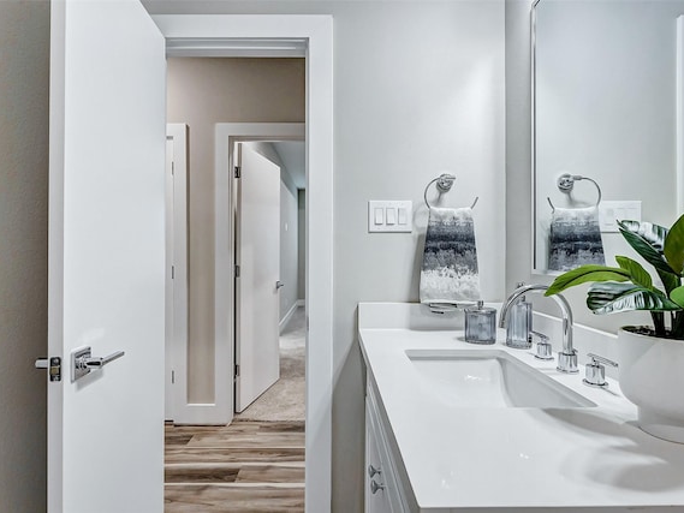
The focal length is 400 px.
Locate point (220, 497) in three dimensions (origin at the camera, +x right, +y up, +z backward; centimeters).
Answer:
(-55, -110, -184)

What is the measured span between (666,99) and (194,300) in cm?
251

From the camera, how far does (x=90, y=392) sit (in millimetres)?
1019

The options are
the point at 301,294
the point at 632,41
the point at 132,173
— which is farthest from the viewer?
the point at 301,294

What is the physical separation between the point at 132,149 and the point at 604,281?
50.0 inches

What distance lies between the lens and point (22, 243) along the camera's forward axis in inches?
41.2

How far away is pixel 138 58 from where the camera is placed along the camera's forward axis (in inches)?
50.0

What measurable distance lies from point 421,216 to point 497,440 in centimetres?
99

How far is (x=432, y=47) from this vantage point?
1.46 meters

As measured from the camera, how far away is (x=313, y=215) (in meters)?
1.45

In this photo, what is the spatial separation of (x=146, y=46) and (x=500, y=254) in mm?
1408

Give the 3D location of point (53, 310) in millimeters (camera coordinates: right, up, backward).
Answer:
(-638, -120, -907)

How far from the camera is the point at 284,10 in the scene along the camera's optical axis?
147 centimetres

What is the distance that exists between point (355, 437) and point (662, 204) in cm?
119

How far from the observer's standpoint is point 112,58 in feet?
3.64

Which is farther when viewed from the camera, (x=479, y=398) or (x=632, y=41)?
(x=479, y=398)

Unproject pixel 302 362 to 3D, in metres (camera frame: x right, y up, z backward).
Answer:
(-0.40, -1.08, -4.11)

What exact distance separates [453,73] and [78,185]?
126cm

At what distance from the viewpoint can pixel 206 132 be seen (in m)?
2.61

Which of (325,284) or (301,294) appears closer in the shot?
(325,284)

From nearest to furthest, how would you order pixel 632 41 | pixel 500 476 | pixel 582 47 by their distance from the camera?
pixel 500 476, pixel 632 41, pixel 582 47

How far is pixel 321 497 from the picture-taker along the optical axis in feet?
4.75
